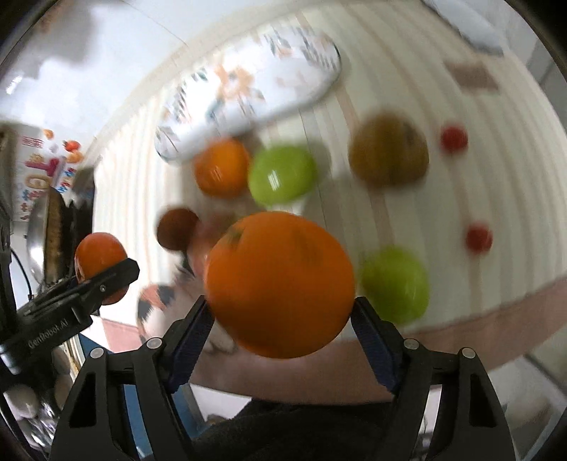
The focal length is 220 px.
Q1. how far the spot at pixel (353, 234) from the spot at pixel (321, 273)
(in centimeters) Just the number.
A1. 10.2

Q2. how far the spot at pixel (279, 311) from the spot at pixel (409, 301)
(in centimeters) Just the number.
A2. 9.2

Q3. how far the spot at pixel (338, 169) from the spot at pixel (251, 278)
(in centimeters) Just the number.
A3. 14.1

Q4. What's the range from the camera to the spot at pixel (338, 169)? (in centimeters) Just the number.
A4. 18.4

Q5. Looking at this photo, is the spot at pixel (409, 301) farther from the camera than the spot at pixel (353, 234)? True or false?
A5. false

